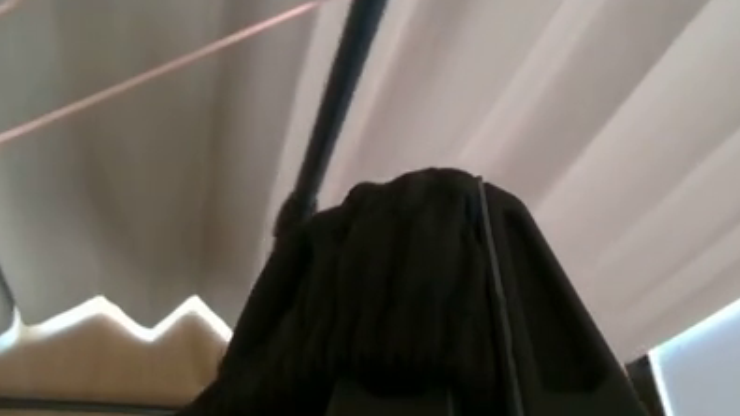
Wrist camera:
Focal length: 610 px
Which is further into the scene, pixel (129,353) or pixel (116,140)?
Pixel (129,353) is more distant.
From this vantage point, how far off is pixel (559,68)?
Depth: 75.8 centimeters.
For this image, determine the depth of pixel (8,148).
It's 82.4 centimeters away.
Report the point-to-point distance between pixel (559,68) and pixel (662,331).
I get 78.0 centimeters.
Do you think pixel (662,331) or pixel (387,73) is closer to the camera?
pixel (387,73)
